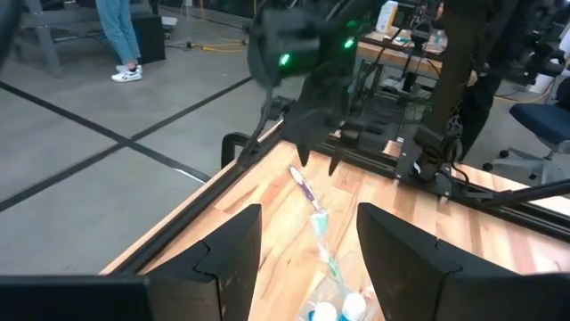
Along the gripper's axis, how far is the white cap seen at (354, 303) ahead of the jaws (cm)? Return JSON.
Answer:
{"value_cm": 15.1}
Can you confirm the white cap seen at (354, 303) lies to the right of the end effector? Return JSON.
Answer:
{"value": true}
